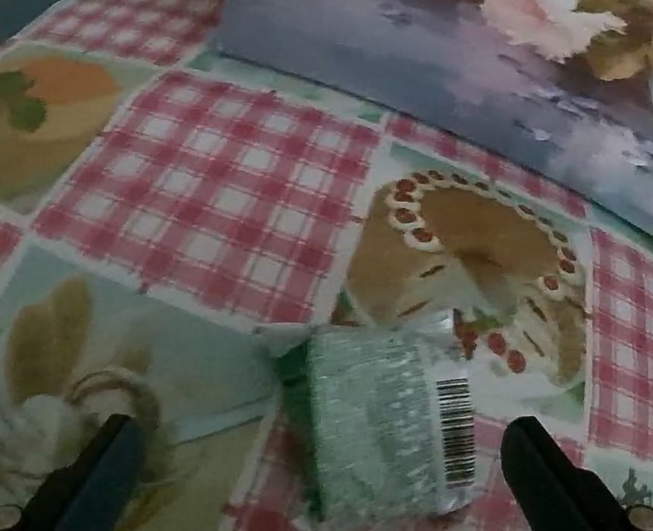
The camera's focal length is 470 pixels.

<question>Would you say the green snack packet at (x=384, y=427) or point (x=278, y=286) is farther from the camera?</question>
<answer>Point (x=278, y=286) is more distant.</answer>
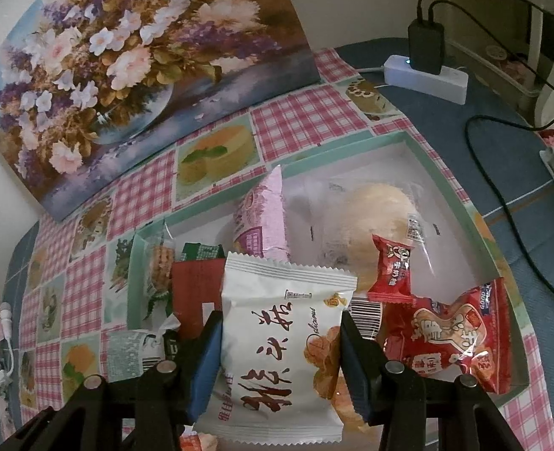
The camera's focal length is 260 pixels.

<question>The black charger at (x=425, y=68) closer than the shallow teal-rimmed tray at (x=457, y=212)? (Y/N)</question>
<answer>N</answer>
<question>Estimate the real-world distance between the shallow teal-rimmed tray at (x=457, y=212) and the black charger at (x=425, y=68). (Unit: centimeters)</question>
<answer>Roughly 20.9cm in a straight line.</answer>
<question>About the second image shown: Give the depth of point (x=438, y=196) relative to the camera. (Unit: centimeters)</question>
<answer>18.3cm from the camera.</answer>
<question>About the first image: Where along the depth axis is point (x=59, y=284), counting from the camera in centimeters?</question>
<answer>Somewhere near 15.7cm.</answer>
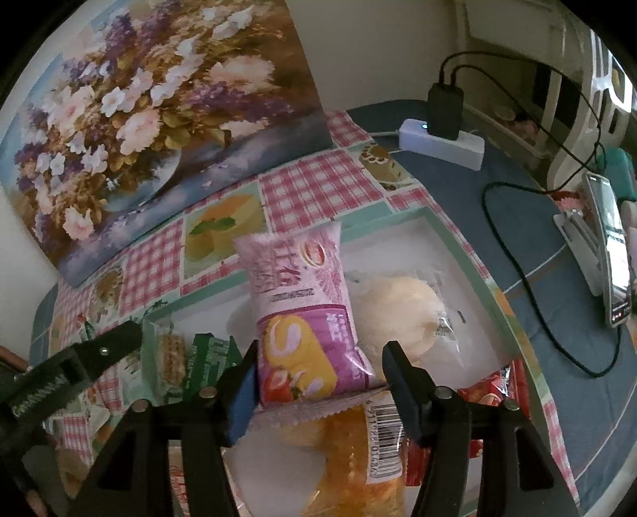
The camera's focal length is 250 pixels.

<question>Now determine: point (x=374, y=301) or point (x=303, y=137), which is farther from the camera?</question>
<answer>Point (x=303, y=137) is more distant.</answer>
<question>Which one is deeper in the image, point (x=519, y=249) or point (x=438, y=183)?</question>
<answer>Point (x=438, y=183) is the more distant one.</answer>
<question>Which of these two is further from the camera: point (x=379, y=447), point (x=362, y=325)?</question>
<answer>That would be point (x=362, y=325).</answer>
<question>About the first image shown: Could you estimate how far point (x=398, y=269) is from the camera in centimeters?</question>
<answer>Estimated at 18.7cm.</answer>
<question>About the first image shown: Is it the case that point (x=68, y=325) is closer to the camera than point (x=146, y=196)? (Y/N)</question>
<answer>Y</answer>
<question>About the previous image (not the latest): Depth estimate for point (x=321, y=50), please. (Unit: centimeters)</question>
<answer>Looks like 38.6cm.</answer>
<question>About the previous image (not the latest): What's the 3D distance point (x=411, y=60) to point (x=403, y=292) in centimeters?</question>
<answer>Approximately 29.0cm.</answer>
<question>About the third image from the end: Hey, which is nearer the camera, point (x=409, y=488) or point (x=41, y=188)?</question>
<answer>point (x=409, y=488)</answer>
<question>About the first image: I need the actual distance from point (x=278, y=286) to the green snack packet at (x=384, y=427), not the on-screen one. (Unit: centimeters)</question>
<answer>About 7.0cm, straight-line.</answer>
